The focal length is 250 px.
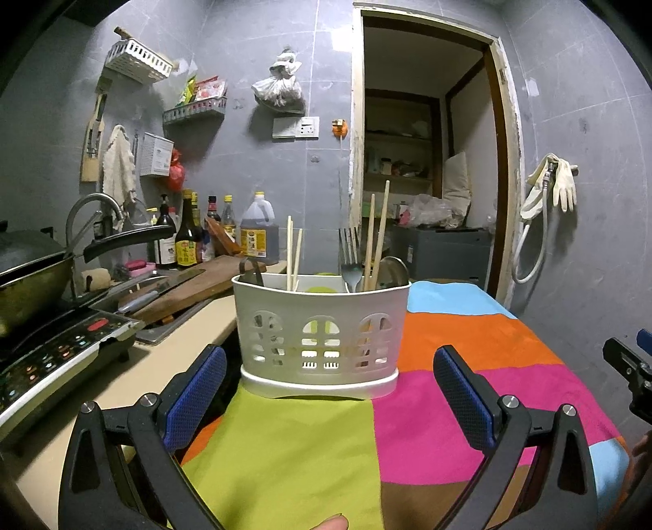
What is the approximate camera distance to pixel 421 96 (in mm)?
1726

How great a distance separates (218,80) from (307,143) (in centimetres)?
48.3

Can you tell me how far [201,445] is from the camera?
166mm

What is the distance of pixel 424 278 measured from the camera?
127.4 centimetres

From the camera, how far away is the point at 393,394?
0.259 m

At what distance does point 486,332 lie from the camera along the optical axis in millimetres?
389

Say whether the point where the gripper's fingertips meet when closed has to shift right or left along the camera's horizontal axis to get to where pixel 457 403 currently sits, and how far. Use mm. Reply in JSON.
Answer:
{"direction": "right", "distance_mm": 50}

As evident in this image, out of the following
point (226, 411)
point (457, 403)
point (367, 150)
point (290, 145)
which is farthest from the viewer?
point (367, 150)

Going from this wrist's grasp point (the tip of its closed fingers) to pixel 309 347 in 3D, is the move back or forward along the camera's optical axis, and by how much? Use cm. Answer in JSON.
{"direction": "forward", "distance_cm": 10.4}

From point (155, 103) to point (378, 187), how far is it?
1.840 m

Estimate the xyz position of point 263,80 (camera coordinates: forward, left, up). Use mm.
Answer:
(673, 230, 694)

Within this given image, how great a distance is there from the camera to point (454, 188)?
5.276 feet

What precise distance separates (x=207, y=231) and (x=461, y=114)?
76.28 inches

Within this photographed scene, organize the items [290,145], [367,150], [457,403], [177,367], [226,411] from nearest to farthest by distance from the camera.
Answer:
[457,403] → [226,411] → [177,367] → [290,145] → [367,150]

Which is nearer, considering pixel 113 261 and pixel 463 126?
pixel 113 261

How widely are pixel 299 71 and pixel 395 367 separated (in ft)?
3.380

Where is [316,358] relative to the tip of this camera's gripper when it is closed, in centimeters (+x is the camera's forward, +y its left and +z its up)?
(10.7, 1.1, -4.8)

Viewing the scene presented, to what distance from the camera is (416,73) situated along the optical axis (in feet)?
5.116

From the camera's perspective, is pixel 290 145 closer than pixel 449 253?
Yes

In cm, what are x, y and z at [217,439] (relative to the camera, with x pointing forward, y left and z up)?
(17.7, 10.1, -15.1)

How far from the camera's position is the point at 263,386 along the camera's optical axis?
0.248m

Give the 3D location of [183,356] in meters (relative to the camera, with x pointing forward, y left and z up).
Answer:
(0.295, 0.201, -0.113)

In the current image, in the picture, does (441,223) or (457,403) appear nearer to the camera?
(457,403)

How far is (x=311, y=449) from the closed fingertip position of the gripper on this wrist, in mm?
127

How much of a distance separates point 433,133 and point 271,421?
7.732 feet

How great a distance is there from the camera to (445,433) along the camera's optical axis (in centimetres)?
19.0

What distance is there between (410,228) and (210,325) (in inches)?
47.95
